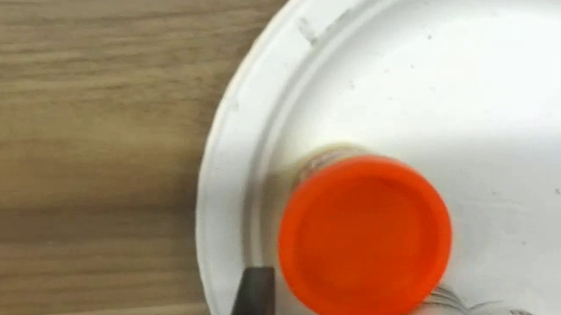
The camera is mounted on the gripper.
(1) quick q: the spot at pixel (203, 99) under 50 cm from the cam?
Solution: yes
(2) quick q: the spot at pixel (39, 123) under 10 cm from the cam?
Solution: no
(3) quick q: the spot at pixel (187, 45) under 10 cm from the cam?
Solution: no
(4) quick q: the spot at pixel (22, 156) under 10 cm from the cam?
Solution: no
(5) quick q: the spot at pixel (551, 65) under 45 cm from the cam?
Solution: yes
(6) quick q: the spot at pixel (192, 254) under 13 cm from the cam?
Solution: no
